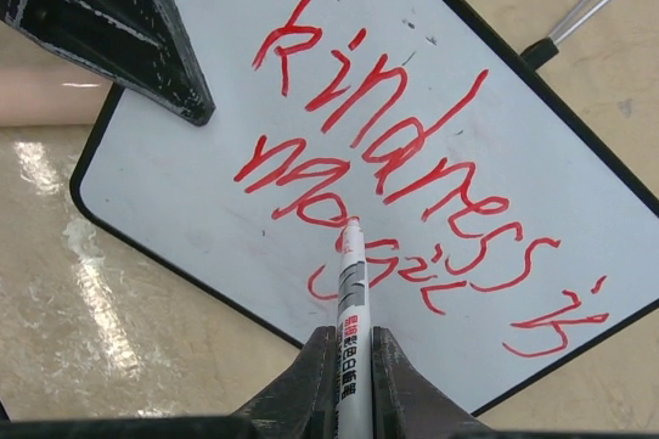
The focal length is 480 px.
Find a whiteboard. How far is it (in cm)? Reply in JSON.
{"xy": [518, 246], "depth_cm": 26.5}
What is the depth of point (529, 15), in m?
0.393
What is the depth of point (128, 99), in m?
0.230
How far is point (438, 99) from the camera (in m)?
0.221
